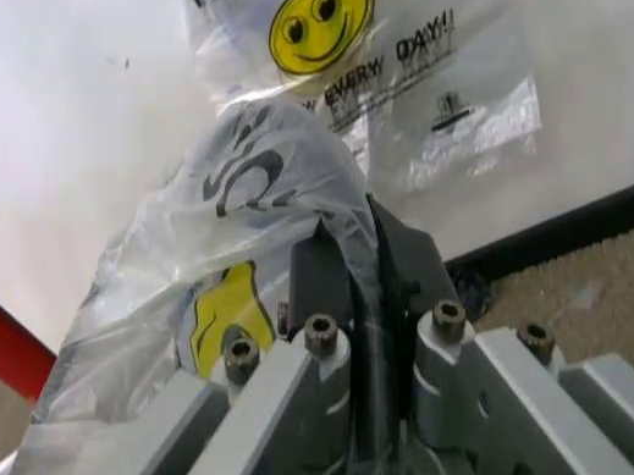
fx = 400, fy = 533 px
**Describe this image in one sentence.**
A gripper with black fingertips holds a bunched-up translucent plastic bag over a white surface, where more clear plastic with a yellow smiley face is lying flat.

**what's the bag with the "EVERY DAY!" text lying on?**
It's lying on a white surface.

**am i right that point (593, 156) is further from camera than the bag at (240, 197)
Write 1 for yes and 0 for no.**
1

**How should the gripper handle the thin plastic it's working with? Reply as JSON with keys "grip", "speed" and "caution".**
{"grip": "pinch a gathered fold firmly", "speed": "slow", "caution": "thin film can tear or snag on the gripper's bolts"}

